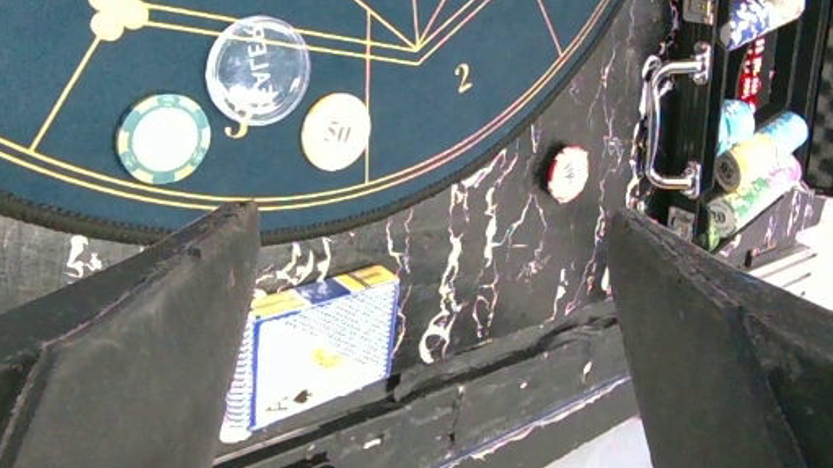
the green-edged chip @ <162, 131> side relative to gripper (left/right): left
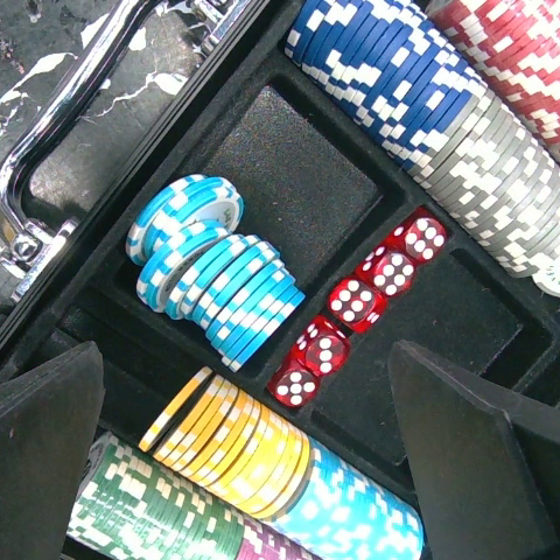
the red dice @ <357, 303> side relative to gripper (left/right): right
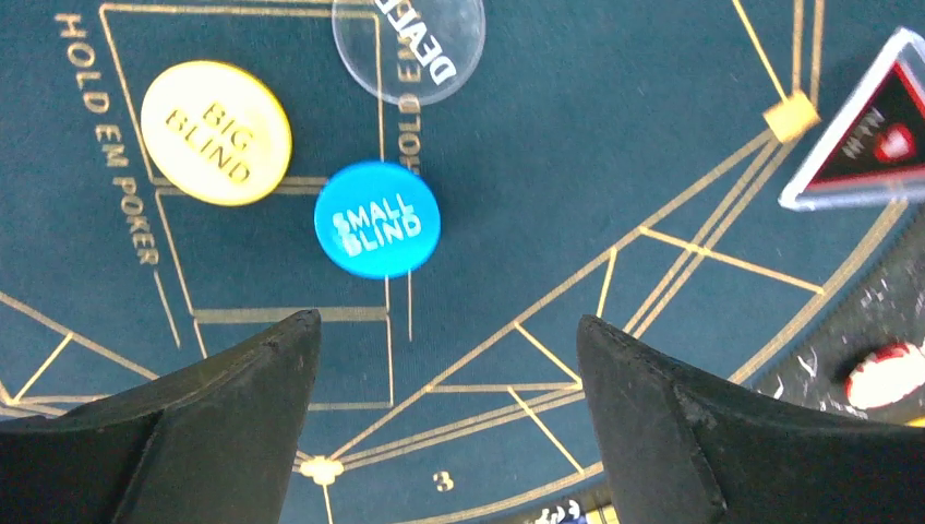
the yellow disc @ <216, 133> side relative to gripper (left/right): left
